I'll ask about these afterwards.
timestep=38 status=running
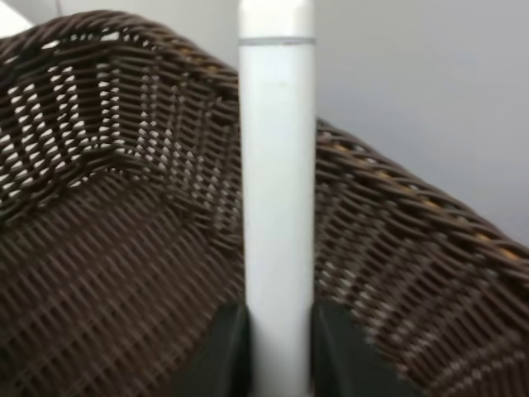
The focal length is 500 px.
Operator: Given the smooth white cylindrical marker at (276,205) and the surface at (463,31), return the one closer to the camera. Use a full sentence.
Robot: Of the two, the smooth white cylindrical marker at (276,205) and the surface at (463,31), the one nearest the camera is the smooth white cylindrical marker at (276,205).
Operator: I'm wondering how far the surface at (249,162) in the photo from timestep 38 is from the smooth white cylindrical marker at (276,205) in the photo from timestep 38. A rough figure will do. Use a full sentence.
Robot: The 3D distance between the smooth white cylindrical marker at (276,205) in the photo from timestep 38 and the surface at (249,162) in the photo from timestep 38 comes to 10 millimetres.
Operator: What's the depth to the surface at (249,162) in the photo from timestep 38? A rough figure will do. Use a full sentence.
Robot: Relative to the camera, the surface at (249,162) in the photo from timestep 38 sits at a depth of 100 millimetres.
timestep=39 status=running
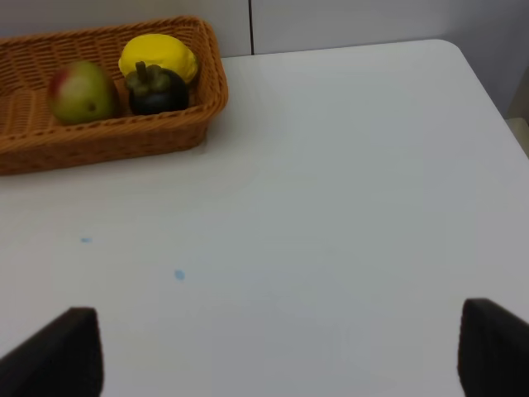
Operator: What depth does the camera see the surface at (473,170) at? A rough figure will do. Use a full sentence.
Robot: From the look of it, the surface at (473,170) is 509 millimetres from the camera.
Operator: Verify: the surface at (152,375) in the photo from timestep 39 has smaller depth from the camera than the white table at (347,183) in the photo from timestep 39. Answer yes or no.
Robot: Yes
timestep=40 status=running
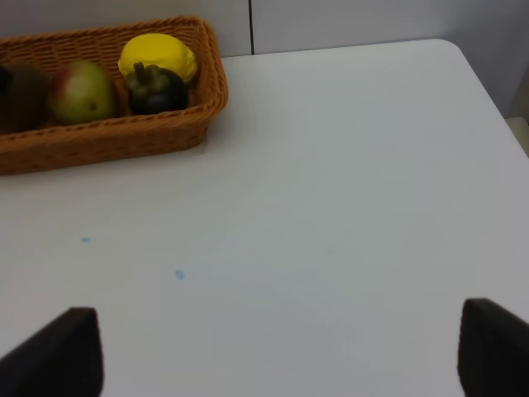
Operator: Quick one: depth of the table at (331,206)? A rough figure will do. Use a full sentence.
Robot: From the look of it, the table at (331,206) is 483 millimetres from the camera.
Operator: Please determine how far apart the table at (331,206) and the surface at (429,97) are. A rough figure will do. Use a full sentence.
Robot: The distance separating the table at (331,206) and the surface at (429,97) is roughly 210 millimetres.
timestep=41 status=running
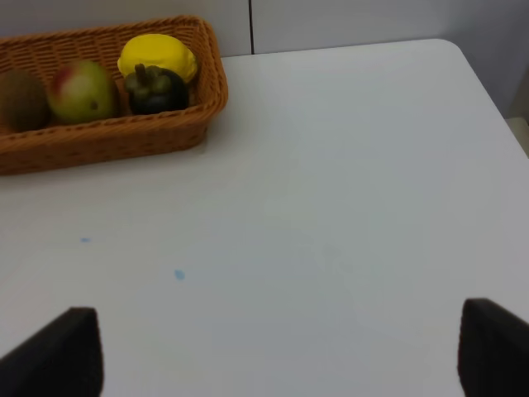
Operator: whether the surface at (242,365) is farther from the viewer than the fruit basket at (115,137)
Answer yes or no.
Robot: No
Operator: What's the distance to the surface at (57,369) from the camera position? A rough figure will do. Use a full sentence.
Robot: The camera is separated from the surface at (57,369) by 98 millimetres.
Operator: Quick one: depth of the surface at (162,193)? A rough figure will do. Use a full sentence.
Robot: The surface at (162,193) lies at roughly 503 millimetres from the camera.
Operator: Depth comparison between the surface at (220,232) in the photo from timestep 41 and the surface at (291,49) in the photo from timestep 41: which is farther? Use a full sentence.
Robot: As for the surface at (220,232) in the photo from timestep 41 and the surface at (291,49) in the photo from timestep 41, the farther away is the surface at (291,49) in the photo from timestep 41.
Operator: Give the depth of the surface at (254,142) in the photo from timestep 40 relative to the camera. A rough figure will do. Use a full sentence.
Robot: The distance between the lens and the surface at (254,142) in the photo from timestep 40 is 548 millimetres.
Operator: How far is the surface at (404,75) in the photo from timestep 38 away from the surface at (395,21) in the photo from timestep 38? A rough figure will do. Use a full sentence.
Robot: Taking depth into account, the surface at (404,75) in the photo from timestep 38 and the surface at (395,21) in the photo from timestep 38 are 38 millimetres apart.
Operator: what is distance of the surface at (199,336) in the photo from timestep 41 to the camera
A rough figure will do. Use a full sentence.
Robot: The surface at (199,336) in the photo from timestep 41 is at a depth of 399 millimetres.
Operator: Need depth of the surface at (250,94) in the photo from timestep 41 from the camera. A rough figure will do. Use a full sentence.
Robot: In camera coordinates, the surface at (250,94) in the photo from timestep 41 has a depth of 605 millimetres.
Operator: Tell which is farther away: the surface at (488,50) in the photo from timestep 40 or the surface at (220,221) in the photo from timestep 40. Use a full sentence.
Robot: Looking at the surface at (488,50) in the photo from timestep 40 and the surface at (220,221) in the photo from timestep 40, the one further back is the surface at (488,50) in the photo from timestep 40.
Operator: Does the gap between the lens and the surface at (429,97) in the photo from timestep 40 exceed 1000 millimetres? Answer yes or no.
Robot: No
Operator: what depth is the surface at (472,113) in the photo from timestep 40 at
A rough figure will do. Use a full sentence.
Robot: The range from the camera to the surface at (472,113) in the photo from timestep 40 is 566 millimetres.
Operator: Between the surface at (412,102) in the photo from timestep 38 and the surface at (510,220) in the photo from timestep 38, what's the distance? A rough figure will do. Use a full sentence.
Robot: A straight line from the surface at (412,102) in the photo from timestep 38 to the surface at (510,220) in the photo from timestep 38 would be 111 millimetres long.
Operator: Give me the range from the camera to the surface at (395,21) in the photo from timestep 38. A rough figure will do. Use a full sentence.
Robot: The image puts the surface at (395,21) in the photo from timestep 38 at a depth of 332 millimetres.
